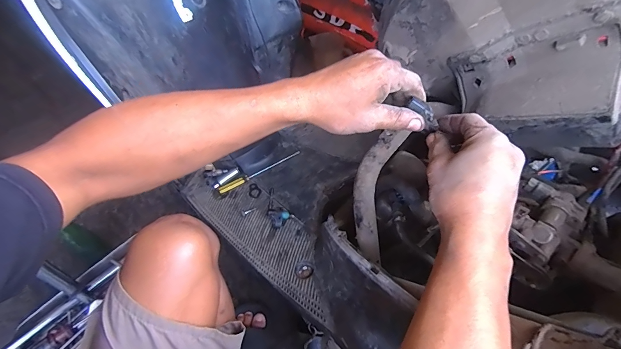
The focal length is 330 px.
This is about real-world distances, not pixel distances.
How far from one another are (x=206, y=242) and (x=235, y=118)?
0.607 feet

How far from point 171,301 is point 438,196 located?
0.322 meters

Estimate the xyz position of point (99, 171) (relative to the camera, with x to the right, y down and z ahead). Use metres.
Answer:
(-0.198, -0.003, 0.308)

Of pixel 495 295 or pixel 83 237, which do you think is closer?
pixel 495 295

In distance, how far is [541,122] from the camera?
34.8cm

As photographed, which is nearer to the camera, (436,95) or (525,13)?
(525,13)

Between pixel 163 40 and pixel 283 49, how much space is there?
0.248 metres

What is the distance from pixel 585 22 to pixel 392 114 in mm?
190

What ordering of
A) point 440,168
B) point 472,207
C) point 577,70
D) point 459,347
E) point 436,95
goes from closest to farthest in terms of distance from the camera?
point 459,347
point 472,207
point 440,168
point 577,70
point 436,95

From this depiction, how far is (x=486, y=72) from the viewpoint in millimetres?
390

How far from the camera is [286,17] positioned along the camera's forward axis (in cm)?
65.7

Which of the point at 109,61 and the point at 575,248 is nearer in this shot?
the point at 575,248

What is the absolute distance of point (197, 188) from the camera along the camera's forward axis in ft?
2.263

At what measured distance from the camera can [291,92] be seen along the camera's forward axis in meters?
0.316

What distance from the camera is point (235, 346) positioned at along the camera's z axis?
463 millimetres

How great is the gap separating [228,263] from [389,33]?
0.663 m

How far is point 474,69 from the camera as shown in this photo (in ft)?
1.296

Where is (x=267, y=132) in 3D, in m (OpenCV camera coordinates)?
(-0.044, -0.043, 0.333)

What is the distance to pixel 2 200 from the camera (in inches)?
9.60

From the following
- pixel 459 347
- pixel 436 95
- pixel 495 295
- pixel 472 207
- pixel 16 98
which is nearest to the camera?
pixel 459 347

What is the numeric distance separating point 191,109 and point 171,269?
19.6cm

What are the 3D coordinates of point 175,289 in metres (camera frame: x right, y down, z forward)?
(-0.160, 0.137, 0.391)

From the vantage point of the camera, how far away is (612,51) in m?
0.310
